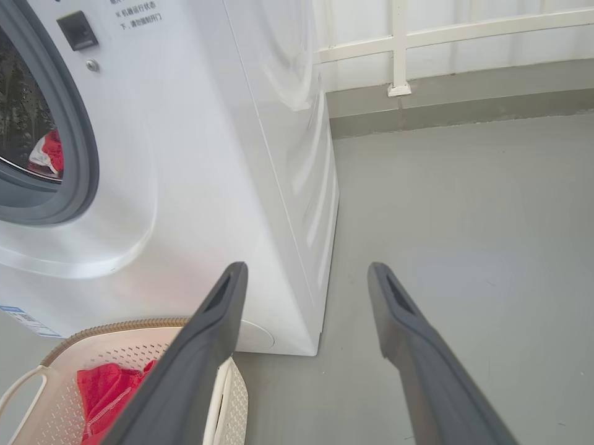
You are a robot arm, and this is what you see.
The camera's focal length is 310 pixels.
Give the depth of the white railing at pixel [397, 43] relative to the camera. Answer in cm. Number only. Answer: 82.0
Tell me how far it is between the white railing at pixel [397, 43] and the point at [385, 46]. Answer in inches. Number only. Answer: 1.3
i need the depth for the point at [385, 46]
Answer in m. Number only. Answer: 0.837
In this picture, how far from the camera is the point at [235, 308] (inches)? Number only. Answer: 3.3
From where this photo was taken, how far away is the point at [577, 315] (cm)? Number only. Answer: 40.9
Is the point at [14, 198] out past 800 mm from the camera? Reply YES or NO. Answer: NO.
